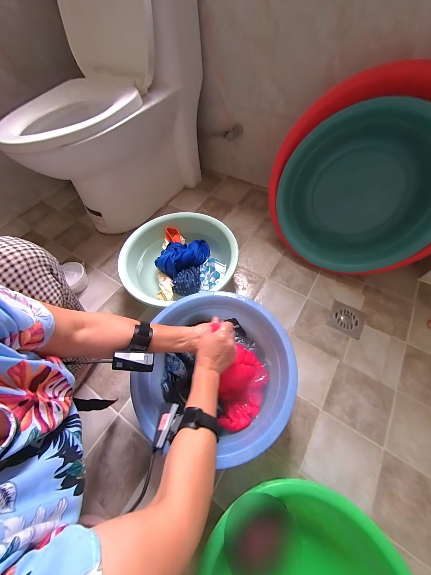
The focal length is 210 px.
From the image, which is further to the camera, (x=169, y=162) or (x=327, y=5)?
(x=169, y=162)

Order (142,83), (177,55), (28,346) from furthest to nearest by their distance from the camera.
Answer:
1. (177,55)
2. (142,83)
3. (28,346)

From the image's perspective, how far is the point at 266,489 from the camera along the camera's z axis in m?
0.41

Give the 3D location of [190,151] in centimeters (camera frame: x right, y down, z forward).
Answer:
(-10.7, -58.2, 92.1)

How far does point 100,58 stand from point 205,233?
40.71 inches

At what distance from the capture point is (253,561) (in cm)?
36.5

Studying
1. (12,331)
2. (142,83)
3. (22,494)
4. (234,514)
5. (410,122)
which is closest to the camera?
(22,494)

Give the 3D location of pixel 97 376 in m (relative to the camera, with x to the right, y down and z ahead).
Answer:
(-0.344, 0.259, 0.628)

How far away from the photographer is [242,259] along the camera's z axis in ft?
2.72

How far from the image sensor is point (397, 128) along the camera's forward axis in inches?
23.15

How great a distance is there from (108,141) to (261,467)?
1.00 m

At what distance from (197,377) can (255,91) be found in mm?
1047

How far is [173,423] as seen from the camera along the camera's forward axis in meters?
0.35

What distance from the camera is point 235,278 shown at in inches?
31.52

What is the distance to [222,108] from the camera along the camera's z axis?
88.2 cm

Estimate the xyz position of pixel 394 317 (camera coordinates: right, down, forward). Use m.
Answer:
(0.564, 0.094, 0.675)

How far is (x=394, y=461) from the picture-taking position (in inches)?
19.62

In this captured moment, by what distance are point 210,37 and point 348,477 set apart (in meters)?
1.40

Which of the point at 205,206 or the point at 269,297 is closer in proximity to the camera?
the point at 269,297

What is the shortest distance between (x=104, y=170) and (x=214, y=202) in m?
0.47

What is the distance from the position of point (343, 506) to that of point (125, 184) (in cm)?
108.3

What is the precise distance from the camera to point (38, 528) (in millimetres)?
181
